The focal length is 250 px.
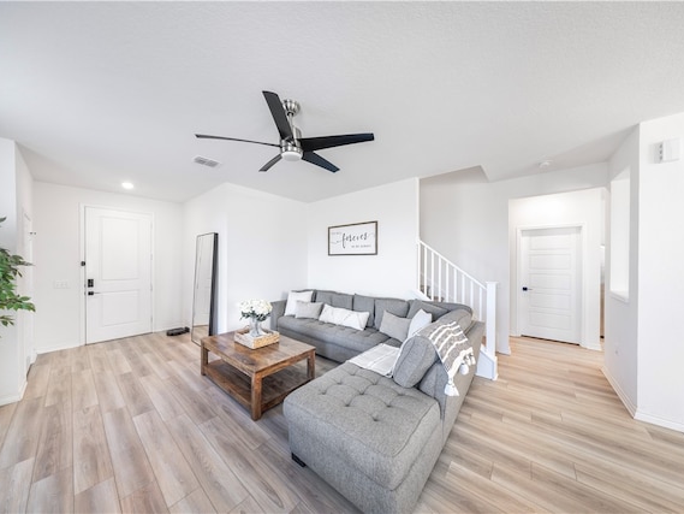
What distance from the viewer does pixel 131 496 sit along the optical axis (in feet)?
4.76

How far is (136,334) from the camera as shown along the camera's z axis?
4346 millimetres

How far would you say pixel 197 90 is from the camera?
1677 millimetres

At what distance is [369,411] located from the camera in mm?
1471

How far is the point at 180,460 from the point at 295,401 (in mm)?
924

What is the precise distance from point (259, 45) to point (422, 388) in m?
2.31

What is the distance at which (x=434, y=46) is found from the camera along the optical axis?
1.31 metres

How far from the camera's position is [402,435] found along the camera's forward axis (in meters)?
1.29

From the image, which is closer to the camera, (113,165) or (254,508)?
(254,508)

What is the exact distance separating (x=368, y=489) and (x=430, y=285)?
9.29ft

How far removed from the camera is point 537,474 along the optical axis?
5.07 ft

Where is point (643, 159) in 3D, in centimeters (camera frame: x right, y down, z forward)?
(256, -82, 205)

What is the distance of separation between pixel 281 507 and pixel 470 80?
2.77 metres

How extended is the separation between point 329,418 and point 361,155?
7.97ft

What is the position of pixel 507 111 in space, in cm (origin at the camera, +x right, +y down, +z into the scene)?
(129, -112, 189)

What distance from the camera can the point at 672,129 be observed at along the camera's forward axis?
1.95 meters

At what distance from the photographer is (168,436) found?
1.93 metres

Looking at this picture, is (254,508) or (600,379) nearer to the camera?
(254,508)

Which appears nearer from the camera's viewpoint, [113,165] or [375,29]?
[375,29]

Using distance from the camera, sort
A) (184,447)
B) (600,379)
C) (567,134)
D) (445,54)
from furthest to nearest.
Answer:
(600,379)
(567,134)
(184,447)
(445,54)

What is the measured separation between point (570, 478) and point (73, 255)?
241 inches

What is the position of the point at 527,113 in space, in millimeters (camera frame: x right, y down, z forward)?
(1460, -1122, 1917)

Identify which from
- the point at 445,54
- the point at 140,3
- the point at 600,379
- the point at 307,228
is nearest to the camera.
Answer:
the point at 140,3
